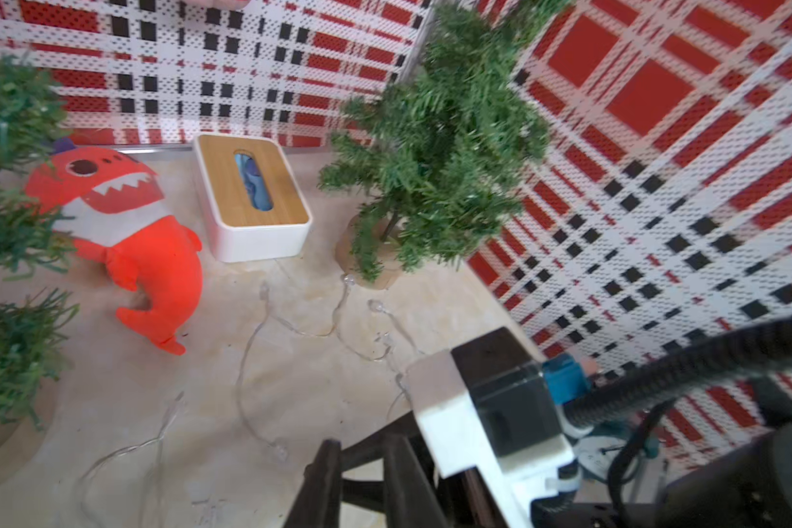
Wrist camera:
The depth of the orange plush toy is 317 millimetres.
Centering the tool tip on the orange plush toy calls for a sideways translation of 227 millimetres to the left.
